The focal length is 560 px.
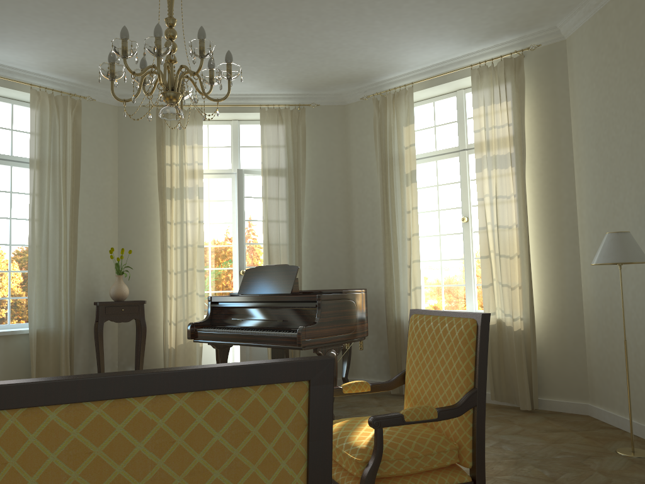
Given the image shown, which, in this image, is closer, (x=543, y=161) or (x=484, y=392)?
(x=484, y=392)

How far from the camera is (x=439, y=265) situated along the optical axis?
644 centimetres

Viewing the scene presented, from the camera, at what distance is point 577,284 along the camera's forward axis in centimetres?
514

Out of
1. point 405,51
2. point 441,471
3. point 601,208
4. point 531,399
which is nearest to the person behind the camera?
point 441,471

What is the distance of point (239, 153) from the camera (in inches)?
284

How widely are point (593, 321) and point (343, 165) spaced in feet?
11.1

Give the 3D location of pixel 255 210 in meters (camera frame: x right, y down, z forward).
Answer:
(-0.84, -0.40, 6.97)

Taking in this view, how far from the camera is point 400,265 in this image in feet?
20.5

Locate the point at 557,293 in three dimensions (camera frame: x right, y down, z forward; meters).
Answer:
(2.21, 0.49, 5.26)

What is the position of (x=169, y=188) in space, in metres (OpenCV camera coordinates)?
(-1.82, -0.63, 6.63)

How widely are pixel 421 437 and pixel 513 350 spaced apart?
3.25 metres

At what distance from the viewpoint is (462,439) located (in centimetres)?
244

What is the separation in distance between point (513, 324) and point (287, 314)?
7.09 ft

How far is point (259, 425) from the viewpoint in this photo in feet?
3.50

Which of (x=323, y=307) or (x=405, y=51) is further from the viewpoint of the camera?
(x=405, y=51)

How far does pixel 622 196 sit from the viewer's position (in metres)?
4.48

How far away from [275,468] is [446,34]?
5092 mm

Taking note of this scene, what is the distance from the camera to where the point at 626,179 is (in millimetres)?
4422

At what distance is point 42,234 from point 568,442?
534 cm

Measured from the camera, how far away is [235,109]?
22.8 ft

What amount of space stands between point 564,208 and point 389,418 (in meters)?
3.75

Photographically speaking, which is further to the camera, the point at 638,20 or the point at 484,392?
the point at 638,20

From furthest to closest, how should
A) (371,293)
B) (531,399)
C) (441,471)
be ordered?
(371,293) → (531,399) → (441,471)
